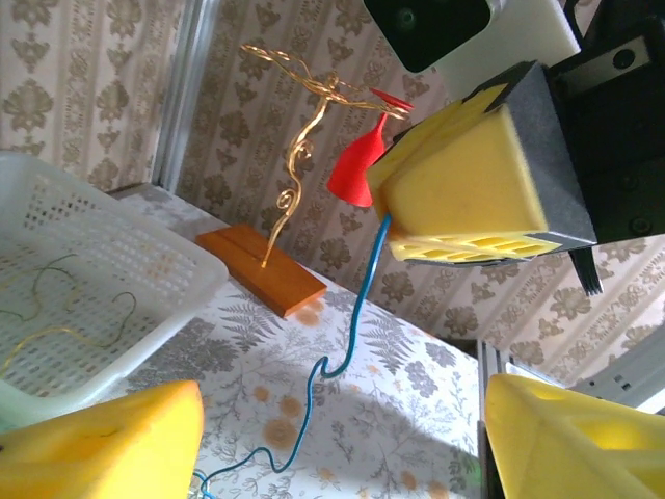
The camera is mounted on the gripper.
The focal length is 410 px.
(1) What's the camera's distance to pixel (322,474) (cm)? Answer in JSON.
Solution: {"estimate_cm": 43.7}
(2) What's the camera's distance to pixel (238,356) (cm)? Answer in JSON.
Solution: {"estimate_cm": 52.9}
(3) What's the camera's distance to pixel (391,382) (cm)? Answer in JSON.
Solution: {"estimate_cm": 60.2}
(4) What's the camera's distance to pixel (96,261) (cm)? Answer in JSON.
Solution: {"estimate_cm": 54.1}
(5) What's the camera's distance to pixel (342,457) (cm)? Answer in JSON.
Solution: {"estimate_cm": 46.4}
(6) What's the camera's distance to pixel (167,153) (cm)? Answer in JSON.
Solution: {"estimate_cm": 82.0}
